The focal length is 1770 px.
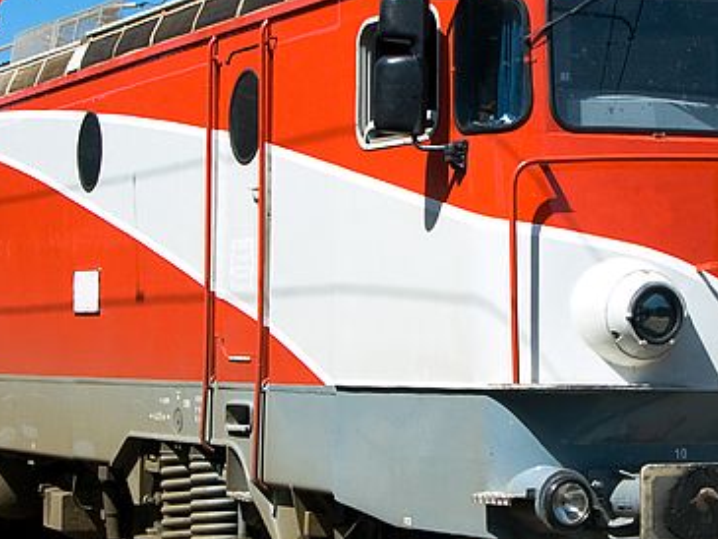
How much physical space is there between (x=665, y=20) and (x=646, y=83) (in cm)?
29

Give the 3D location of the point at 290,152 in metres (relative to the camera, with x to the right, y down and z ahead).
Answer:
(-0.32, -0.55, 8.41)

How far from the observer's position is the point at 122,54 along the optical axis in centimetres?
1047

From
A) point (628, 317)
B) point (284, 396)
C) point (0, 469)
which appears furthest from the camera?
point (0, 469)

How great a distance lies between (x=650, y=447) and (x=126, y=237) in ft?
13.1

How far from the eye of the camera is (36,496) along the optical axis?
12.3 meters

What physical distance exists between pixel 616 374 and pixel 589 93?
3.84ft

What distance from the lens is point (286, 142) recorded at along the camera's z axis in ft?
27.7

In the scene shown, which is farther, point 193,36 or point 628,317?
point 193,36

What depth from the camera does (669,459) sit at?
712 cm

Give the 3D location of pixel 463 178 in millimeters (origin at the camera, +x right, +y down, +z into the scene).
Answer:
(432, -379, 7328)

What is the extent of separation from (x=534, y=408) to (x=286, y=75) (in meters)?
2.33

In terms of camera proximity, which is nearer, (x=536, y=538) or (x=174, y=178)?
(x=536, y=538)

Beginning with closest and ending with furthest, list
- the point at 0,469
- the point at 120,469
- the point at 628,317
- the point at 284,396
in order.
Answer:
the point at 628,317 → the point at 284,396 → the point at 120,469 → the point at 0,469

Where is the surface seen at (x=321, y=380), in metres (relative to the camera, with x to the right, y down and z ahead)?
(-0.17, 0.51, 8.11)

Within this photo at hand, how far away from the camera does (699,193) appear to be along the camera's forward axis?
719 cm

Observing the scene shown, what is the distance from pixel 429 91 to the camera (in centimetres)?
738

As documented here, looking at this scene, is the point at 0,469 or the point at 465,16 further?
the point at 0,469

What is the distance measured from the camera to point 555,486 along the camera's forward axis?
22.5 ft

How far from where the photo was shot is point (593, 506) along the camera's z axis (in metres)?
6.90

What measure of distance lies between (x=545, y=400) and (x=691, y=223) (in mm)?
947

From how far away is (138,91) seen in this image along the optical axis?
33.1ft

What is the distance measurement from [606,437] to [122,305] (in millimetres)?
3861
